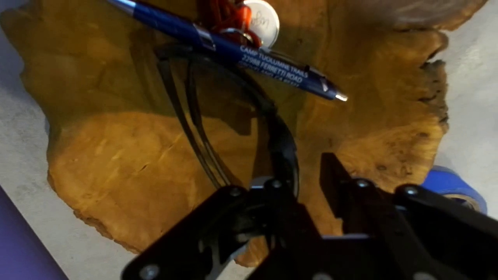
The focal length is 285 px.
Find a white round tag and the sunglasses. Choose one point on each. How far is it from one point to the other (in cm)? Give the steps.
White round tag: at (264, 23), depth ~ 16.4 cm
Sunglasses: at (282, 140), depth ~ 17.0 cm
Difference in the image plane ~ 6.8 cm
Depth difference = 17.0 - 16.4 = 0.6 cm
Distance = sqrt(difference in the image plane**2 + depth difference**2) = sqrt(6.8**2 + 0.6**2) = 6.8 cm
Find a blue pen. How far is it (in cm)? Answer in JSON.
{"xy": [229, 48], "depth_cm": 15.4}
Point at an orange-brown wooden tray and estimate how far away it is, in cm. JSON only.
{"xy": [116, 163], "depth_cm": 18.7}
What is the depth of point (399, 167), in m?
0.191
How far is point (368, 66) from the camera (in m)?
0.167
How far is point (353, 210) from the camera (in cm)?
11.6
